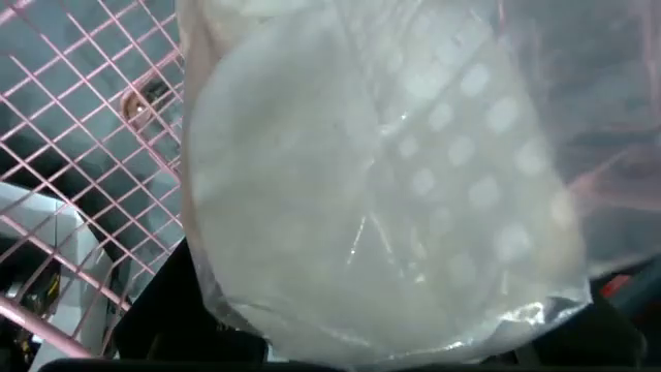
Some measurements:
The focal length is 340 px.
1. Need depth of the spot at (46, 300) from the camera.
678 mm
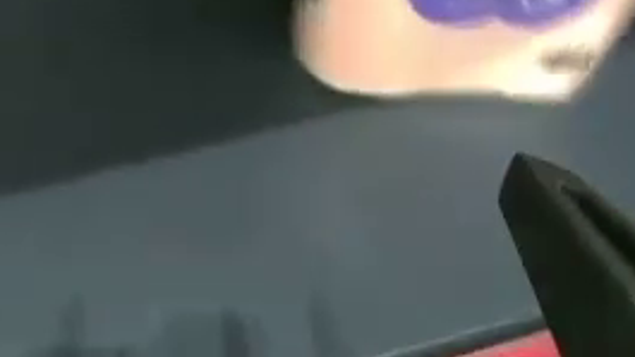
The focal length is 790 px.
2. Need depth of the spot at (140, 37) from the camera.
458 mm
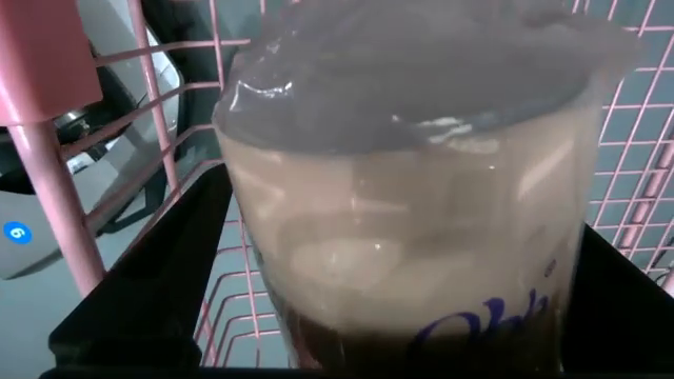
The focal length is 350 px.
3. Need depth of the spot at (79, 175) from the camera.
591 mm
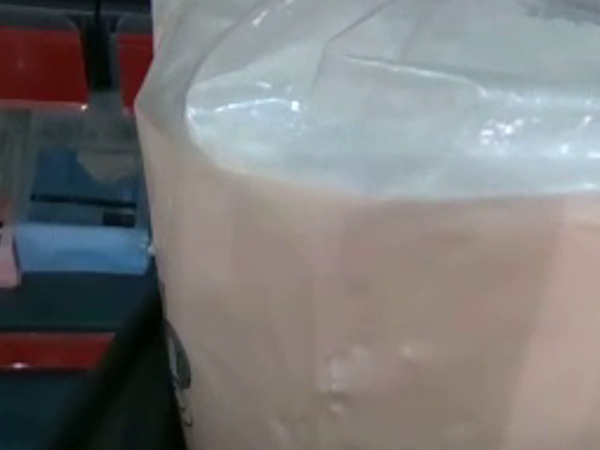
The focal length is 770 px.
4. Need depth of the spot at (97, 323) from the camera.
763 mm
